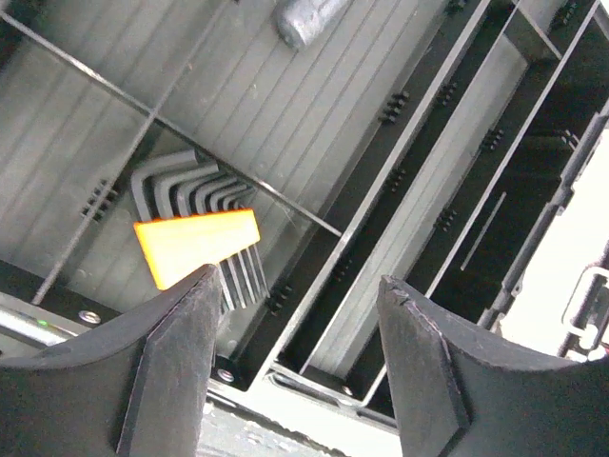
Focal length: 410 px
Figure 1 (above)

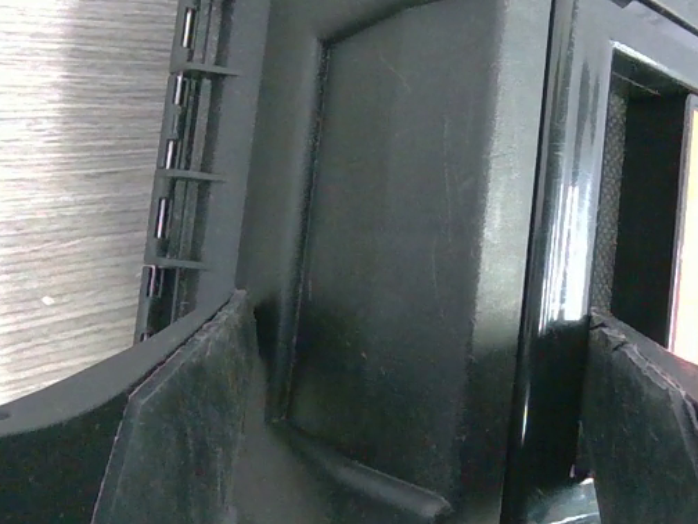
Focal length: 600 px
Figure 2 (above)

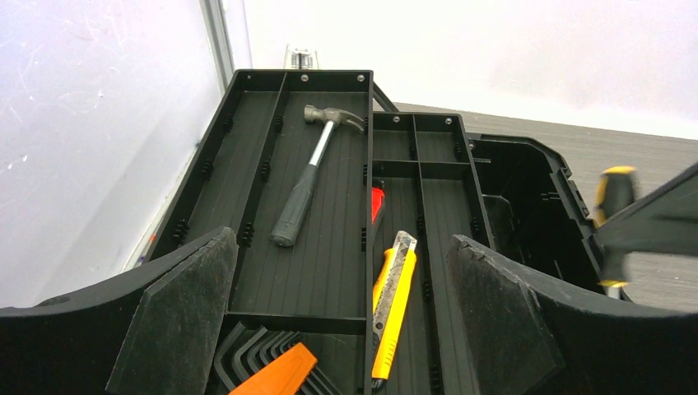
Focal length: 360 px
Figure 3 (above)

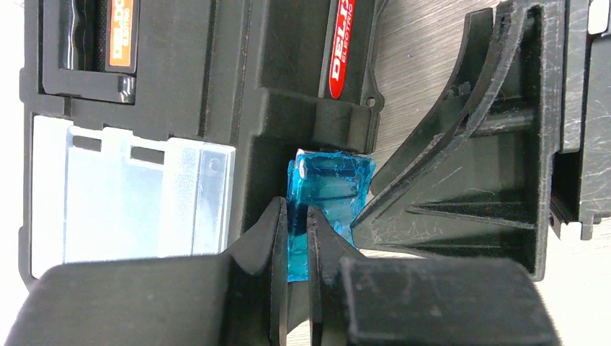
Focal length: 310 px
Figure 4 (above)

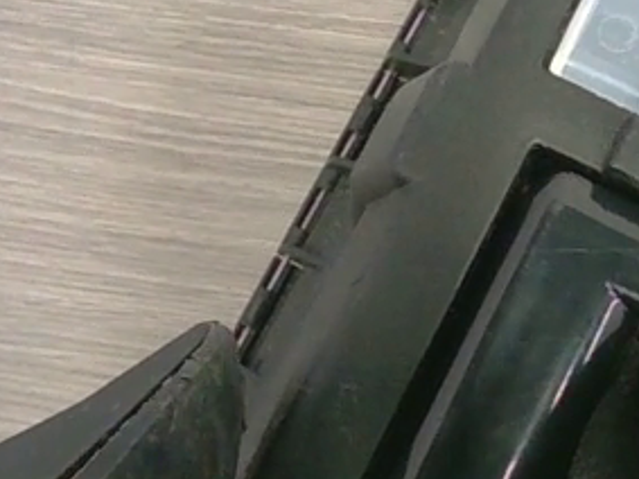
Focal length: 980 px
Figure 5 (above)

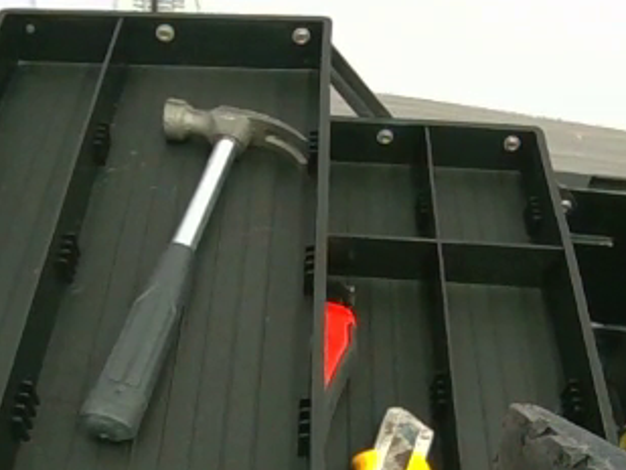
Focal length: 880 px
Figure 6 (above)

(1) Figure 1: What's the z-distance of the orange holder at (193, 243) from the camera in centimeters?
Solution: 17.5 cm
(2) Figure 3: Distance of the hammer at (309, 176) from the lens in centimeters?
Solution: 30.5 cm
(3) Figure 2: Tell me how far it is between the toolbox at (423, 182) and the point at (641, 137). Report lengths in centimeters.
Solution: 6.9 cm
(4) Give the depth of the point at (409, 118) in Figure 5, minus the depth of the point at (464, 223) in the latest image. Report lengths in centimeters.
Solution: -28.2 cm
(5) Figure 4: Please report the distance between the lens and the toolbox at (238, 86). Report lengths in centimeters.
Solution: 13.1 cm
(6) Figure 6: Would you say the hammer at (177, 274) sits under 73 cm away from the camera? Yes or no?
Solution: yes
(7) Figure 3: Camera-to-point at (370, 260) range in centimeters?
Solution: 24.6 cm
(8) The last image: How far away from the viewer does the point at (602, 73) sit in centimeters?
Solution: 73.0 cm
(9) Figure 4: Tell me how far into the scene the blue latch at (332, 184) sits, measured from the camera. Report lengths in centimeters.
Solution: 15.3 cm
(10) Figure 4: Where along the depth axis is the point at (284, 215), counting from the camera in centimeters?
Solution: 12.4 cm
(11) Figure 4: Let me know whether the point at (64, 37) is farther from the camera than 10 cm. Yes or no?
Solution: yes
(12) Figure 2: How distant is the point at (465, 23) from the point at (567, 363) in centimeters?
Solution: 7.4 cm
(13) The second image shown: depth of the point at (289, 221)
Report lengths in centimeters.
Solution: 14.8 cm
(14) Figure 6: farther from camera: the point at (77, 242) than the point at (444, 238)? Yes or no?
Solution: no
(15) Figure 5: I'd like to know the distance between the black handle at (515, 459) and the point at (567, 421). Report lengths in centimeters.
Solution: 0.9 cm
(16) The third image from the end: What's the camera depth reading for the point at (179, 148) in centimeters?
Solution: 14.3 cm
